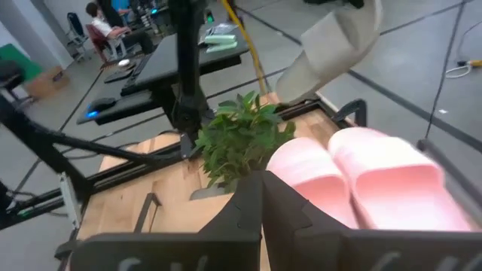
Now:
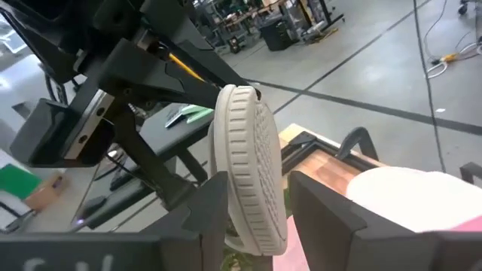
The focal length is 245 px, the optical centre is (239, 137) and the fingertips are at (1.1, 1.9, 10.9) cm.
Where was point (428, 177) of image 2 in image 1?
[389, 140]
